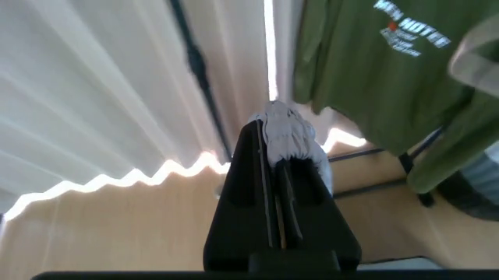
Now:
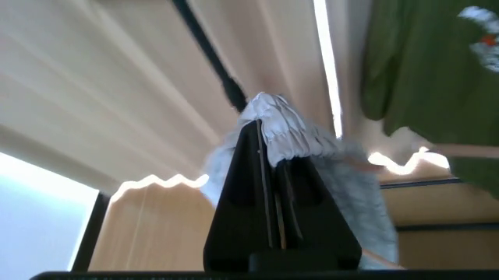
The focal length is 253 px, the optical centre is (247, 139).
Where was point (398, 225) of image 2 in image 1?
hidden
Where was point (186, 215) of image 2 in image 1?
[115, 221]
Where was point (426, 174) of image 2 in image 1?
[340, 151]
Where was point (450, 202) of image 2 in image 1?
[358, 172]
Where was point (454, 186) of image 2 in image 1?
[361, 158]
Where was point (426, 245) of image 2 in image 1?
[345, 209]
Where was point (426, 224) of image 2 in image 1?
[343, 192]
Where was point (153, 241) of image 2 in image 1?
[74, 257]
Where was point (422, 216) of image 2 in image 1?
[340, 186]
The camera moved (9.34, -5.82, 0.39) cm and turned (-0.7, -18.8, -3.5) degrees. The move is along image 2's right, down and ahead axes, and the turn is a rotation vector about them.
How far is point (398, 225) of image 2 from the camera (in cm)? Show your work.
Match in image 1: hidden, so can't triangulate
Depth by eye ~ 99.2 cm
